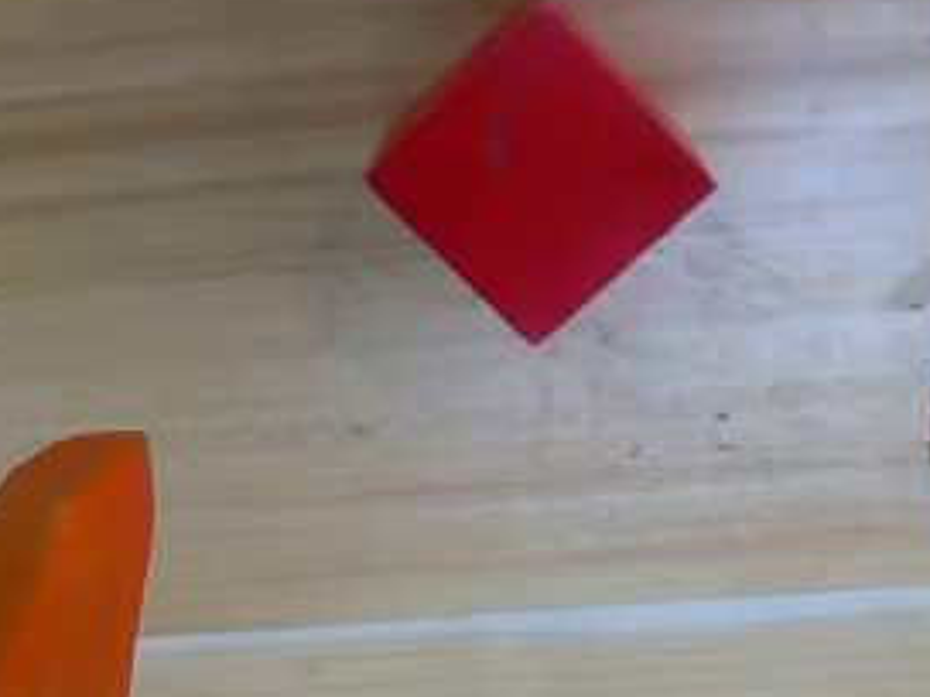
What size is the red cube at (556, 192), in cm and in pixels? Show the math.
Actual size: about 4.1 cm
Opposite edges: (447, 76), (625, 266)
Size in the image = sqrt((625 - 447)^2 + (266 - 76)^2) = 260 px
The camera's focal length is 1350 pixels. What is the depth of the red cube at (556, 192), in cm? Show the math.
Distance = focal length * actual size / size in the image = 1350 * 4.1 / 260 = 21.3 cm
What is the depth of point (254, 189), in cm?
25.5
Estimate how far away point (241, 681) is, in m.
0.294
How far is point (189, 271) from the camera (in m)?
0.261
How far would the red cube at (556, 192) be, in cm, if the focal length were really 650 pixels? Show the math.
Distance = focal length * actual size / size in the image = 650 * 4.1 / 260 = 10.2 cm
